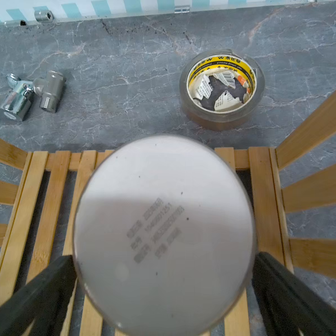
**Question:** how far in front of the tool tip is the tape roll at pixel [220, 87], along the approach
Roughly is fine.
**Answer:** 0.19 m

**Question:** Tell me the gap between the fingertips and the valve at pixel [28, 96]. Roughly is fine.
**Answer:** 0.30 m

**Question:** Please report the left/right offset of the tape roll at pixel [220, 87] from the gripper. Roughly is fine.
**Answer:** 0.07 m right

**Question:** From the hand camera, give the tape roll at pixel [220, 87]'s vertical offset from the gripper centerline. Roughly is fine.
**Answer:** 0.06 m up

